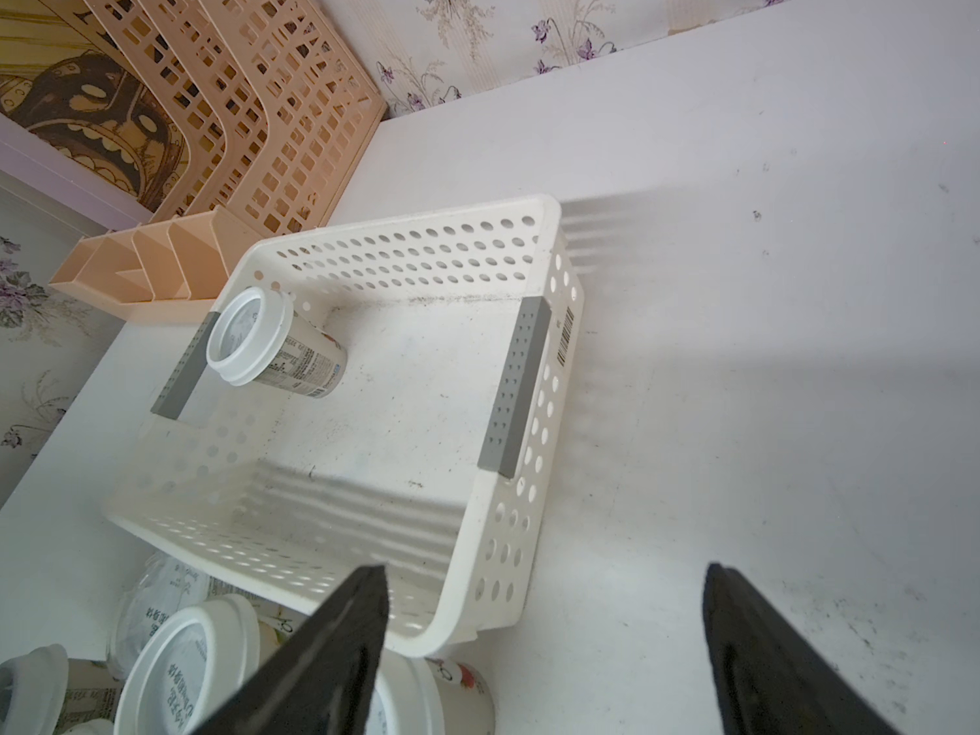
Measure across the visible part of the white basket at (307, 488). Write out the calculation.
Physical span ≈ 21.9 cm
Edges: (293, 608), (458, 208)
Apparent span = √((458 - 293)² + (608 - 208)²) = 433 px
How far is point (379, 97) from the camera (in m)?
0.589
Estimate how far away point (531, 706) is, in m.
0.210
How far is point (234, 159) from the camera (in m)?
0.505
